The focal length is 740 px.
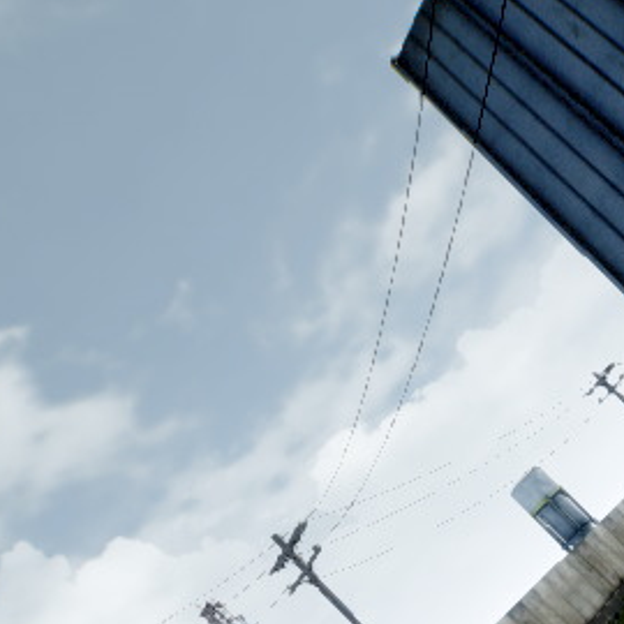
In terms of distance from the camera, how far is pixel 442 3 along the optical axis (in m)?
13.6

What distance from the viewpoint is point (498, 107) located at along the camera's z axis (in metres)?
12.6

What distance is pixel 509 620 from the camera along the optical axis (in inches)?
1093

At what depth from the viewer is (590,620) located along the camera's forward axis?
97.0 feet

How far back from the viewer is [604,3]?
11151mm

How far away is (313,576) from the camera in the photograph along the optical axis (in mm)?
20358

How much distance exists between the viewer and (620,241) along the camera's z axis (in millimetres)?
10678

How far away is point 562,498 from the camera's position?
6905cm

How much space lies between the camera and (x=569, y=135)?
11481 mm
